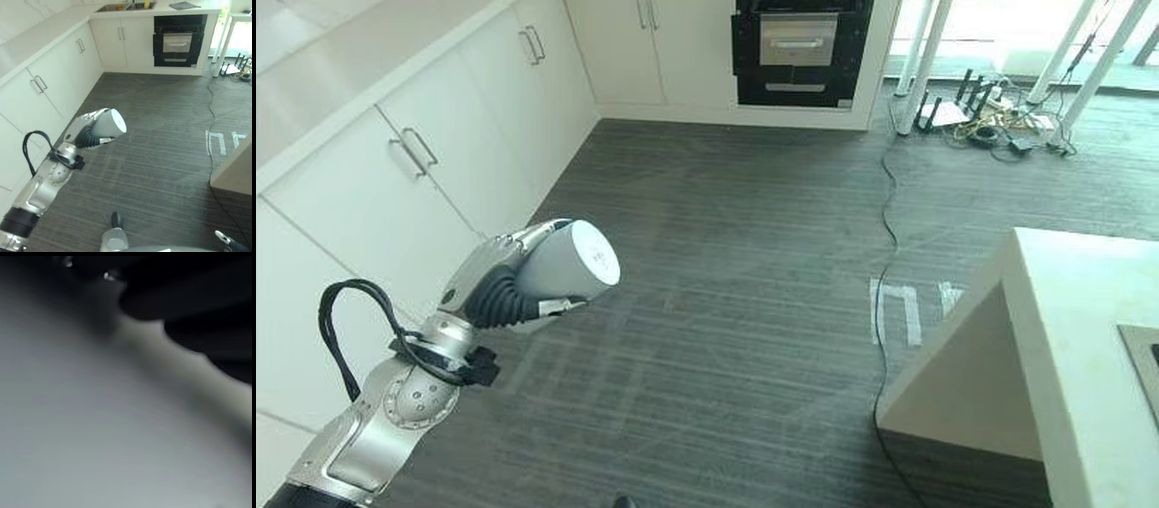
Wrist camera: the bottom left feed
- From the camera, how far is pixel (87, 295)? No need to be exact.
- I'd say 0.07 m.
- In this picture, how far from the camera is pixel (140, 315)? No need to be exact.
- The camera is 0.07 m from pixel (140, 315).
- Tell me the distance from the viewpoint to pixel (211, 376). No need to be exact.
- About 0.09 m.
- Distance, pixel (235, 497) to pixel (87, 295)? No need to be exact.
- About 0.05 m, straight-line.
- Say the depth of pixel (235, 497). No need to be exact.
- About 0.08 m.
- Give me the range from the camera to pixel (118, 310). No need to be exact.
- The camera is 0.07 m from pixel (118, 310).
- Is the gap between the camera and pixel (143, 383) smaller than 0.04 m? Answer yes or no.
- No
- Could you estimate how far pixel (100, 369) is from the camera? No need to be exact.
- The depth is 0.06 m.
